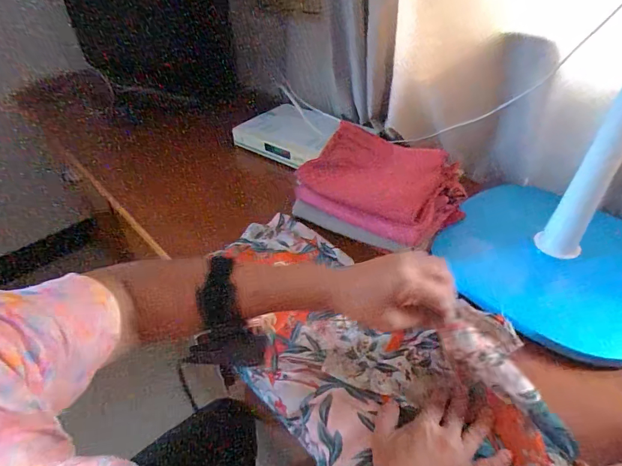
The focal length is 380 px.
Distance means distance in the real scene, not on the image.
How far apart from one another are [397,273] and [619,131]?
334mm

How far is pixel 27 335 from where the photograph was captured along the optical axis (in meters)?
0.253

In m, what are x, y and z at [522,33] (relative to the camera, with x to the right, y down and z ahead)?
(0.333, -0.314, 0.597)

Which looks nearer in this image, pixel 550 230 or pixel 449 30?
pixel 550 230

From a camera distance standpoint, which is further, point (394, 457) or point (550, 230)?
point (550, 230)

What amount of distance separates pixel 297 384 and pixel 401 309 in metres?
0.173

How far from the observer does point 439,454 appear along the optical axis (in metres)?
0.335

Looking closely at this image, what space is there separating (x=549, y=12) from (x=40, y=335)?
734mm

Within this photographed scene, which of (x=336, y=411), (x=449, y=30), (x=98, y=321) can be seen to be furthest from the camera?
(x=449, y=30)

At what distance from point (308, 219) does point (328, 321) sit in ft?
0.655

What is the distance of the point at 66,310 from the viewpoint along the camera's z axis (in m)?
0.286

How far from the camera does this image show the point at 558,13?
0.559 m

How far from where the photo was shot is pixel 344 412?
409 mm

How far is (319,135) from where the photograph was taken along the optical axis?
0.804 meters

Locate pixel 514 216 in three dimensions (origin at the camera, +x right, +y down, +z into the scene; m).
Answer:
(0.321, -0.026, 0.600)

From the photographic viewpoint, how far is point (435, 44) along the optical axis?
0.643 metres

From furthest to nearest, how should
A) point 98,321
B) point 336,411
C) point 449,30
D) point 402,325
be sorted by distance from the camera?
point 449,30
point 336,411
point 402,325
point 98,321

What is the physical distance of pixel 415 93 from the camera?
2.359 feet

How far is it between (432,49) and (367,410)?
582mm

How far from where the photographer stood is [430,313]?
0.334 meters

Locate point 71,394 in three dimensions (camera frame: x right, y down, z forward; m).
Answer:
(-0.186, 0.125, 0.297)

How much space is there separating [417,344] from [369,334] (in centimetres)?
5.8

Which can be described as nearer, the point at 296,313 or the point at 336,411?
the point at 336,411
